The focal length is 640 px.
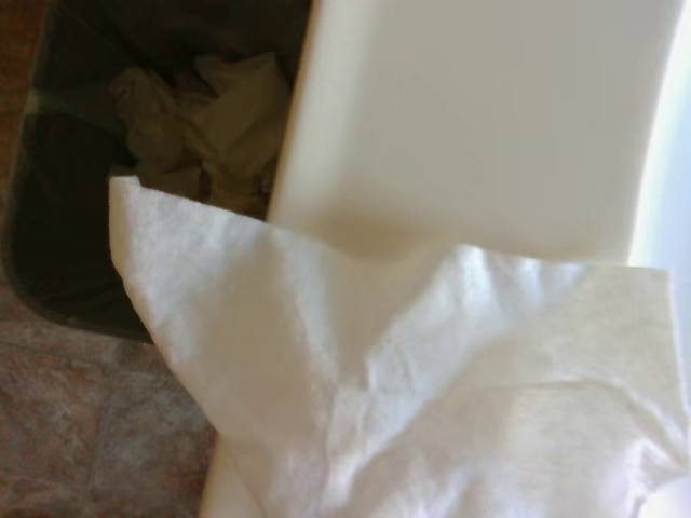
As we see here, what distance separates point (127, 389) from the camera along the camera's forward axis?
1.005 m

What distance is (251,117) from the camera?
78.1 cm

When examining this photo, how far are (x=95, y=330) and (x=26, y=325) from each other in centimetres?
44.0

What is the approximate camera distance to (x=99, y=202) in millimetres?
752

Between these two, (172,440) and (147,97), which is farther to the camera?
(172,440)

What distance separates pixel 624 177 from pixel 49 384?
98.7cm

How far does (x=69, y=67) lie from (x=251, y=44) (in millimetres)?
199

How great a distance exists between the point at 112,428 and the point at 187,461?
0.409 ft

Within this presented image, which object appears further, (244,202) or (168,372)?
(168,372)

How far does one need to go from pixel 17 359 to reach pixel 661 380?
101.3cm

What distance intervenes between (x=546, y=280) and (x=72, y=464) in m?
1.004

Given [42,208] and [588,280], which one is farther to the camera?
[42,208]

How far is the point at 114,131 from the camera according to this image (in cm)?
75.9

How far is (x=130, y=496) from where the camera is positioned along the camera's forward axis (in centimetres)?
102.1

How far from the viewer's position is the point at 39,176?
2.087 ft

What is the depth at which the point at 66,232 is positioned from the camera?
2.234 feet

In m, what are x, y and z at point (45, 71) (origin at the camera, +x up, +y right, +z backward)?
(0.180, -0.289, -0.612)

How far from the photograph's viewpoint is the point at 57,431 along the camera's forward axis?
3.293 feet

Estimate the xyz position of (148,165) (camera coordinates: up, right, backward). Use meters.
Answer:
(0.120, -0.254, -0.801)

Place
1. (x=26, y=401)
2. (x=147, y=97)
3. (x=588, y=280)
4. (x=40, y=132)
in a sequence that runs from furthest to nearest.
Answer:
1. (x=26, y=401)
2. (x=147, y=97)
3. (x=40, y=132)
4. (x=588, y=280)

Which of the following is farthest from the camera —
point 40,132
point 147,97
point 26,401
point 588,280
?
point 26,401

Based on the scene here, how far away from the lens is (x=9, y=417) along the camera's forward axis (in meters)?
0.997

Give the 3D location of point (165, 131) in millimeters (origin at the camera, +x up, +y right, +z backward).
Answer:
(159, -227, -781)
